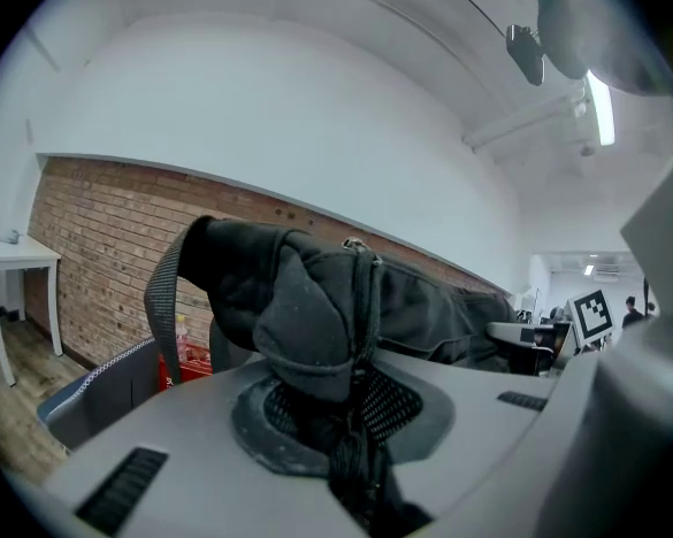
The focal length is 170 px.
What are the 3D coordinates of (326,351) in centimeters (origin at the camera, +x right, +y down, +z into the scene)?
(-0.5, 3.8, 7.5)

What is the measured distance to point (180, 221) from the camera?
68.7 cm

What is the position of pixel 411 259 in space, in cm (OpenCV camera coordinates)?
(54.0, -6.9, 120.3)

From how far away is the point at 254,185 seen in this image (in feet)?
2.299

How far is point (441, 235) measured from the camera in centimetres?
114.3

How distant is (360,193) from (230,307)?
91.8 centimetres

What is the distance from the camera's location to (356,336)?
0.269ft

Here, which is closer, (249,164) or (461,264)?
(249,164)

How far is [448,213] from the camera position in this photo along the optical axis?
1.167 metres

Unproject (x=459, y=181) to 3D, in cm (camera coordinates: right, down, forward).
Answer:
(106.6, -75.0, 122.4)

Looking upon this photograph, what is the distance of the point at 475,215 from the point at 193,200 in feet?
6.965

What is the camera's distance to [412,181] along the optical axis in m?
1.019

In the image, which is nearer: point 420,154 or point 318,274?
point 318,274

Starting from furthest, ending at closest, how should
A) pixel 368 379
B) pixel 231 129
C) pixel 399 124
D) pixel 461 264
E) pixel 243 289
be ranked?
pixel 461 264
pixel 399 124
pixel 231 129
pixel 243 289
pixel 368 379

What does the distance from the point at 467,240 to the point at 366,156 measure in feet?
3.633

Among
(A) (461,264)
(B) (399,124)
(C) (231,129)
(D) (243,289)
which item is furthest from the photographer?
(A) (461,264)

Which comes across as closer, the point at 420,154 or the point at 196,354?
the point at 196,354

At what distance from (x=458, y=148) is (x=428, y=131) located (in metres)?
0.423

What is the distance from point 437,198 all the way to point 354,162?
689 millimetres

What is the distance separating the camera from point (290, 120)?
72.0 centimetres

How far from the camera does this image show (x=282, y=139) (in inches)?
28.29

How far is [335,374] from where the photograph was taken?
7.5cm

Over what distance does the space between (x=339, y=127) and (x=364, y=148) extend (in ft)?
0.618
